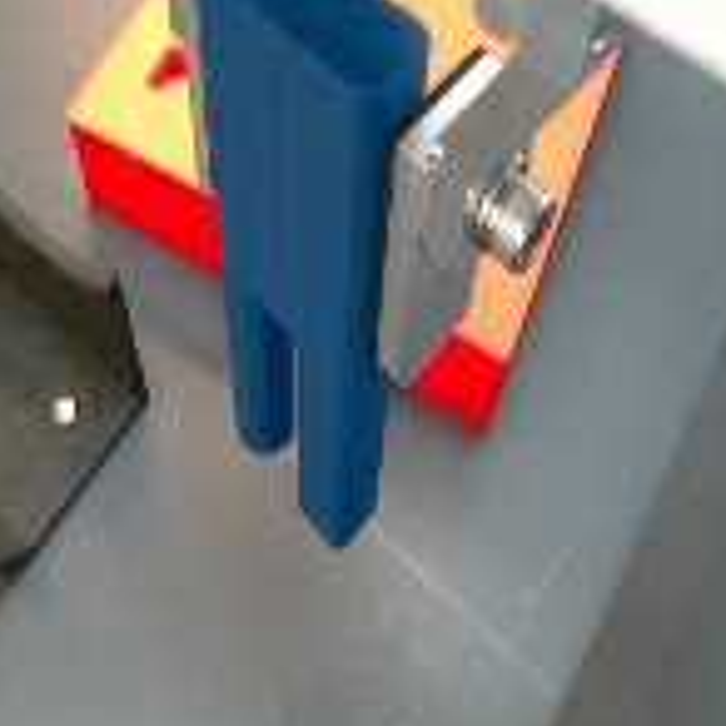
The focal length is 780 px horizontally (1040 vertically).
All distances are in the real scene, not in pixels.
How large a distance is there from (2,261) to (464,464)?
23.9 centimetres

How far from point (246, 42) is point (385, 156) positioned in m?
0.025

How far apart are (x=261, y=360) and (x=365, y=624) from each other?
0.599 feet

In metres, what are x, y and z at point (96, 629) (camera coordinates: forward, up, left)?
(0.319, -0.085, 0.113)

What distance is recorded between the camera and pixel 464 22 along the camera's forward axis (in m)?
0.408

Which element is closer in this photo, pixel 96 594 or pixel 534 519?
pixel 96 594

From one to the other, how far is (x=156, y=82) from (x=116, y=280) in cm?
11.7

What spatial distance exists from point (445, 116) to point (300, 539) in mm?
253

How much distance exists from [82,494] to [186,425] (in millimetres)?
53

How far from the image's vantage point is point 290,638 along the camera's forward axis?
12.76 inches

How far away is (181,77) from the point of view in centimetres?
39.7

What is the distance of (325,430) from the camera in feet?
0.505

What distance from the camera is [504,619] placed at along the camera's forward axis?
1.096ft

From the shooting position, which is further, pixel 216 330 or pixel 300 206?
pixel 216 330

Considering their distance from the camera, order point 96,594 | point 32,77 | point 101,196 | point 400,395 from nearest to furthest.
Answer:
point 96,594 → point 400,395 → point 101,196 → point 32,77

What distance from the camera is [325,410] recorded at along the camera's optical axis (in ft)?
0.493

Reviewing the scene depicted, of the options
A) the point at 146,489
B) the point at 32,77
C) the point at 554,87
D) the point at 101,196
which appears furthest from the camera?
the point at 32,77

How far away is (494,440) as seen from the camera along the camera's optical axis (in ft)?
1.210

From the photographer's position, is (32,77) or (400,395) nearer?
(400,395)

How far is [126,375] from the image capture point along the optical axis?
0.350 meters

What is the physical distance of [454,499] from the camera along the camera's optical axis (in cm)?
35.5

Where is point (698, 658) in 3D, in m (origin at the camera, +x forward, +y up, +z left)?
(0.291, -0.081, -0.121)

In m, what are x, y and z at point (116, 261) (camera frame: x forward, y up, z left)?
(0.396, 0.040, 0.129)
